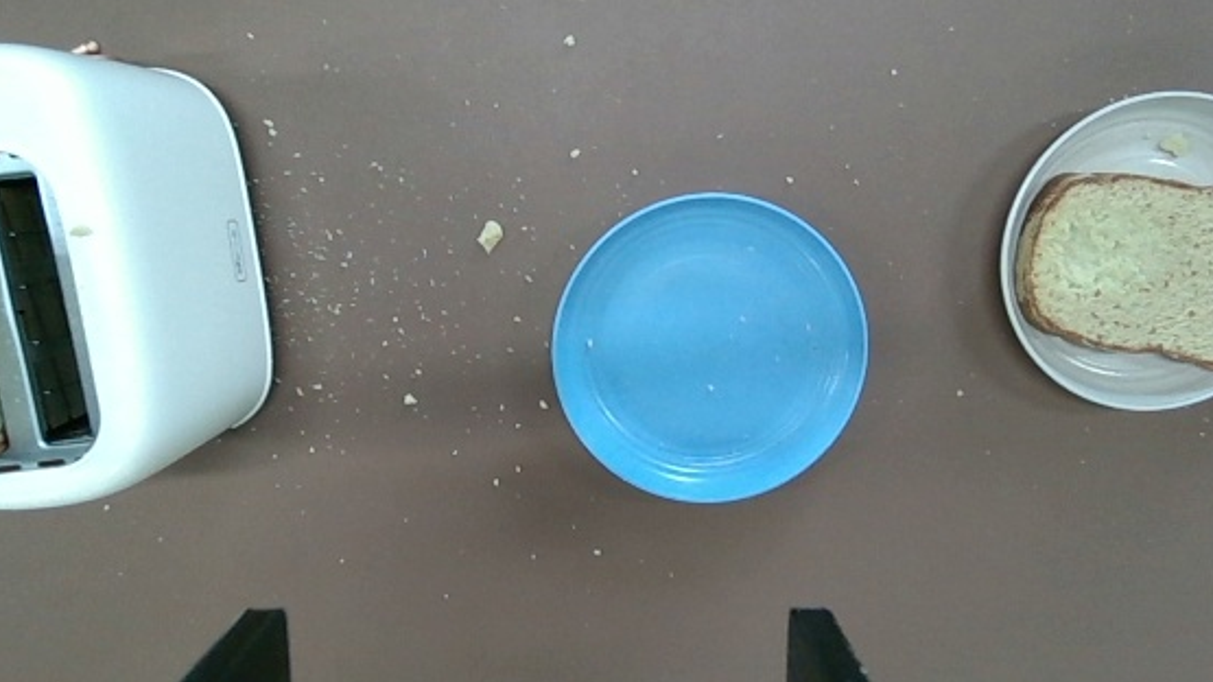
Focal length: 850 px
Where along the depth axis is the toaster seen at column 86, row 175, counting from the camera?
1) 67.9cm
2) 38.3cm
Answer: 2)
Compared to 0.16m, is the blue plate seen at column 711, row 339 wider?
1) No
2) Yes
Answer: 2)
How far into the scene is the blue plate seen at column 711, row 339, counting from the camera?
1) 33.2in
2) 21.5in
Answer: 2)
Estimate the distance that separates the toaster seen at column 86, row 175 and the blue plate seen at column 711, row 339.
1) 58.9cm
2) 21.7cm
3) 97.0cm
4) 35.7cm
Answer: 4)
